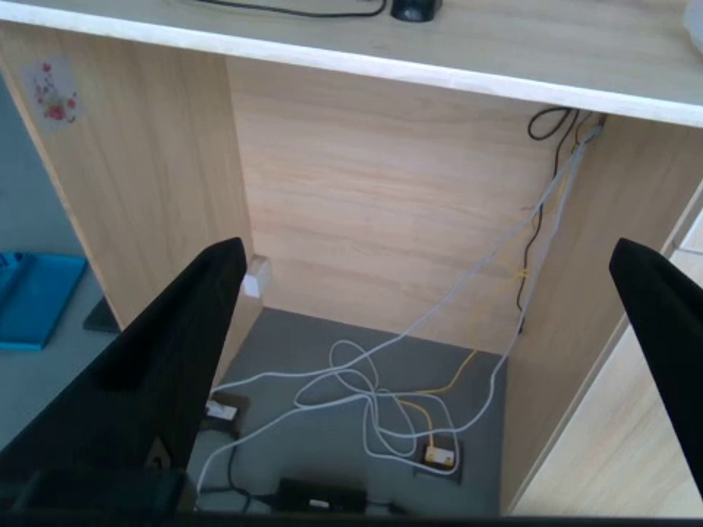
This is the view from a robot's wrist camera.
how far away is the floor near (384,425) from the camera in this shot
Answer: I'd estimate 1.25m.
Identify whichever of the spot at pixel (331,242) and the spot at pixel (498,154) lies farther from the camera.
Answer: The spot at pixel (331,242) sits farther back.
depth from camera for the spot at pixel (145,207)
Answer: The depth is 0.88m.
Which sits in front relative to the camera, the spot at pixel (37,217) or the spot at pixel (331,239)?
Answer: The spot at pixel (331,239) is closest.
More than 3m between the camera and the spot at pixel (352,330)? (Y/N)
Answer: N
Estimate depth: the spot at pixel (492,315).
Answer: Depth: 1.29m.
